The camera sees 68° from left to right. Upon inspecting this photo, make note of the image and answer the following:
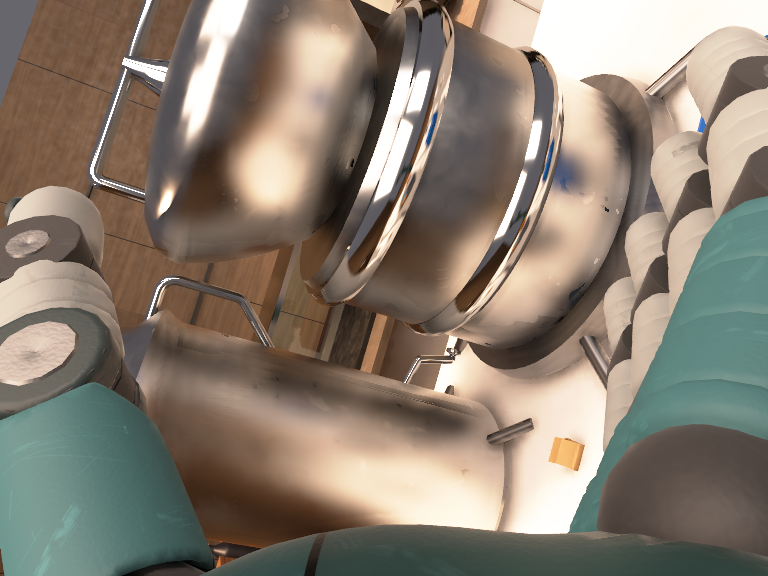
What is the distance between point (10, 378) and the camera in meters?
0.091

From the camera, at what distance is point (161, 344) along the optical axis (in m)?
1.032

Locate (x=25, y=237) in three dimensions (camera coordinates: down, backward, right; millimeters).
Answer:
(-10, -119, -74)

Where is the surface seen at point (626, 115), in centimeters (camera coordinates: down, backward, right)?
(-33.0, -109.8, 46.4)

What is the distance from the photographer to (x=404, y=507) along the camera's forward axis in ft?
3.626

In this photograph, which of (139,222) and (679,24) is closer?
(679,24)

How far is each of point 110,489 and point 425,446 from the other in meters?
1.113

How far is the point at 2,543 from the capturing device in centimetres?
7.8

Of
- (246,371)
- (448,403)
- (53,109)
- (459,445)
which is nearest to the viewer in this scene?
(246,371)

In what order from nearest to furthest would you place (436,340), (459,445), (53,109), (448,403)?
(459,445) → (448,403) → (436,340) → (53,109)

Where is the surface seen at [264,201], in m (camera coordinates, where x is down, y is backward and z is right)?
(-0.138, -0.918, -0.191)

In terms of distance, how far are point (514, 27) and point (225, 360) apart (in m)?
1.816

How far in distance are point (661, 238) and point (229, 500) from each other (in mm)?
1019

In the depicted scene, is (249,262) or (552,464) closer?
(552,464)

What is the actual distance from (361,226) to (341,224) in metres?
0.059

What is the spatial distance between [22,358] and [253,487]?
3.293ft

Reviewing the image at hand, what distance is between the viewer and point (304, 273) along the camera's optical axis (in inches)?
46.51

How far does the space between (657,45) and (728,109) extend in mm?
1276

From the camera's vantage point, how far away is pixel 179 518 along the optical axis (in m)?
0.080

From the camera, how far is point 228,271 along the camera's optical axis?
12.379ft

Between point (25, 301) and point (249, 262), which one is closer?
point (25, 301)

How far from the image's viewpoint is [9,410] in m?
0.088

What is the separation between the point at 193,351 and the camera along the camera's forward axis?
41.92 inches
